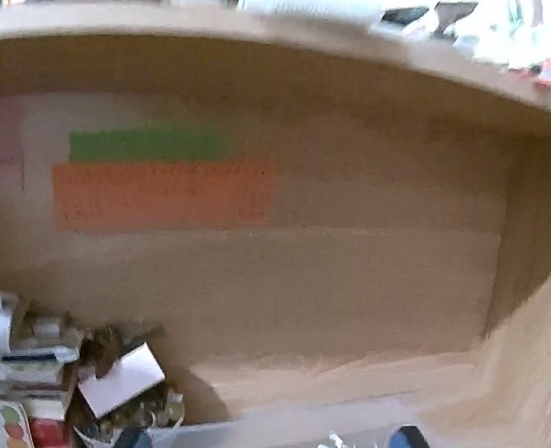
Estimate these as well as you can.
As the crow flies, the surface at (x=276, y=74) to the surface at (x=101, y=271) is 23.1 centimeters.
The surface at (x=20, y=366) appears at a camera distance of 27.9 centimeters.
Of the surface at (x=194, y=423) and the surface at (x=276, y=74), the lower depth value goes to the surface at (x=276, y=74).
